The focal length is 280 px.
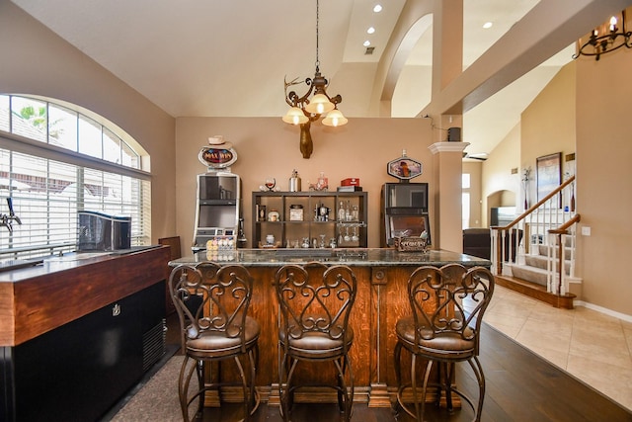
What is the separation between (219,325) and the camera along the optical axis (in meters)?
1.88

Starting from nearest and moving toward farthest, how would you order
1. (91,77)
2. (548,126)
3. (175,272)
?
(175,272) → (91,77) → (548,126)

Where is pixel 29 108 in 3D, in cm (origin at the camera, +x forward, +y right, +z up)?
(214, -217, 78)

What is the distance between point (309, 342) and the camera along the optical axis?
1698 mm

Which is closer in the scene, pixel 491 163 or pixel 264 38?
pixel 264 38

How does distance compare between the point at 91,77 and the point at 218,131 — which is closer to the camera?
the point at 91,77

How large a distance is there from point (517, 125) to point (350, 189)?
29.7 feet

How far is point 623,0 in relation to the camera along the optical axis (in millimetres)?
2004

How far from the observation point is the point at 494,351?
2.96 metres

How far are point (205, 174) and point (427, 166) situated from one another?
334 cm

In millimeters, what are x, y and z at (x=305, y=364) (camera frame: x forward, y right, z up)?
(2193, -80, -1182)

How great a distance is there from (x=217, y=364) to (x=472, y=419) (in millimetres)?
1855

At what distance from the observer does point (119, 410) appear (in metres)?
2.04

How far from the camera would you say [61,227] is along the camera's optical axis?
8.02 ft

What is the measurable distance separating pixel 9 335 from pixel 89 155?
1842 millimetres

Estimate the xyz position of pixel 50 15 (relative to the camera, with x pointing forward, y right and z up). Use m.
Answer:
(2.08, -1.94, 1.43)

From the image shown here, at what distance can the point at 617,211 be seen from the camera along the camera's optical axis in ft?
13.0

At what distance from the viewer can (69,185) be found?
2.52 m

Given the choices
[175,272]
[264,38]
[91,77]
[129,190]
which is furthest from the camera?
[264,38]

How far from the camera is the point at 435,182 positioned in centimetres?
437

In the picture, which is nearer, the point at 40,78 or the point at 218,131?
the point at 40,78

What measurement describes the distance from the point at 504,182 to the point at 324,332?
11.3 meters

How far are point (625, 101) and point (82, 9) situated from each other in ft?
20.5
